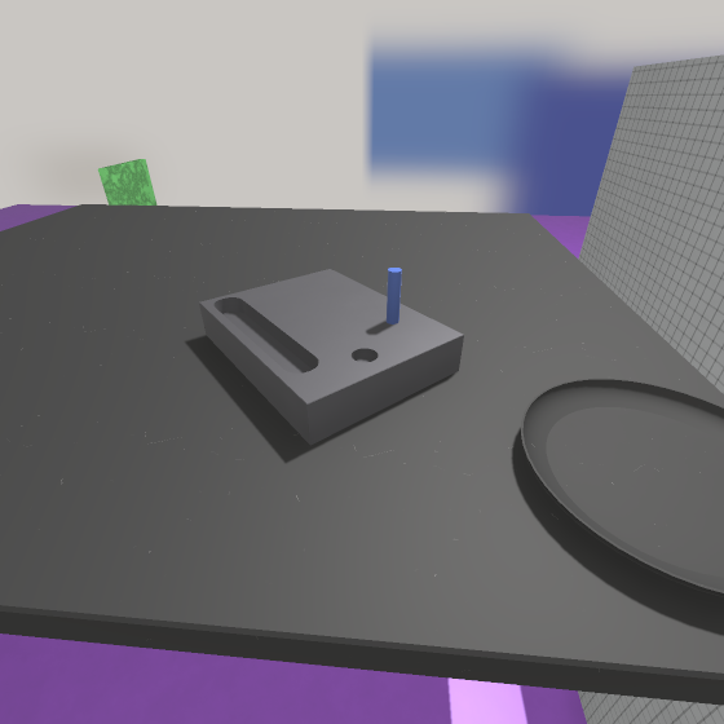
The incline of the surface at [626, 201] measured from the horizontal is 90°.
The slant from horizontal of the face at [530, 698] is 0°.
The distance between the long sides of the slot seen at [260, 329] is 3.1 cm.
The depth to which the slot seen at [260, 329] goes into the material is 1.7 cm.
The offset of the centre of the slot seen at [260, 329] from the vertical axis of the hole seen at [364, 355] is 10.8 cm.
